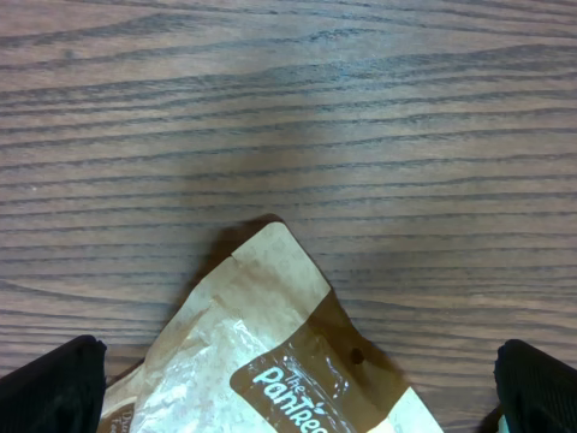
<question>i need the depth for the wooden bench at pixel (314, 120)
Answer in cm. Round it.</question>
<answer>17</answer>
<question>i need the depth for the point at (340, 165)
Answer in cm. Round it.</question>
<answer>17</answer>
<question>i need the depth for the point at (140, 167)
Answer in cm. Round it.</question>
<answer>17</answer>
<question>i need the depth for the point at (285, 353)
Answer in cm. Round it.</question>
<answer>17</answer>
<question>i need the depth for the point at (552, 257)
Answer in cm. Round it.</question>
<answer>18</answer>
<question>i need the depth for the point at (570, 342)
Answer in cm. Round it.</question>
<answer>19</answer>
